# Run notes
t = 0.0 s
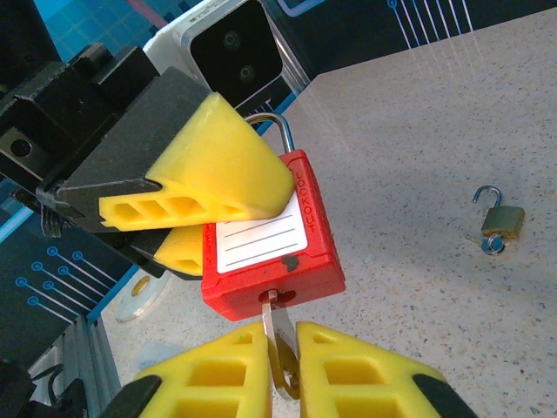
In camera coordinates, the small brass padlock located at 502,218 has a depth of 26.6 centimeters.
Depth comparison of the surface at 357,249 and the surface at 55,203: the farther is the surface at 357,249.
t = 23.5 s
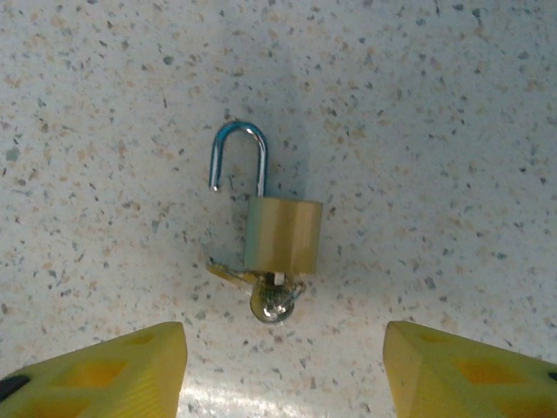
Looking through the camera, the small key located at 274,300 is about 11.8 centimeters away.
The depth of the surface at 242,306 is 12.2 centimeters.
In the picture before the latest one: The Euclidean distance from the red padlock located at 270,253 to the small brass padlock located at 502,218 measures 24.7 centimeters.
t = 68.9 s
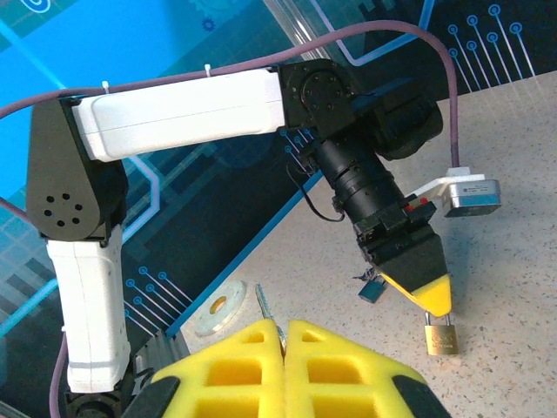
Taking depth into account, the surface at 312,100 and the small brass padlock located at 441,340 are 23.5 centimeters apart.
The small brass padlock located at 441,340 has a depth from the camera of 29.1 centimeters.
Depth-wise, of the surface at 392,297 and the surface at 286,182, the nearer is the surface at 392,297.
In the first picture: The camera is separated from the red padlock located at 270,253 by 9.5 centimeters.
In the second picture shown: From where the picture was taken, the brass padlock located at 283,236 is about 11.0 centimeters away.
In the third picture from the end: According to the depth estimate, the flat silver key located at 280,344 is 8.2 centimeters from the camera.
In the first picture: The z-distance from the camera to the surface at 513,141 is 32.4 centimeters.
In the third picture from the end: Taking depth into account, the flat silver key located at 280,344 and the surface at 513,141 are 34.5 centimeters apart.
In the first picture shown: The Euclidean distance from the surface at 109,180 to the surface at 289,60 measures 81.9 centimeters.
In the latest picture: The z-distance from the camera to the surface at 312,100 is 29.8 centimeters.
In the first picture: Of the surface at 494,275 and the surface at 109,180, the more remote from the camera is the surface at 494,275.
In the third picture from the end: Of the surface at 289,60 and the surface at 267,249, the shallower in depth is the surface at 267,249.
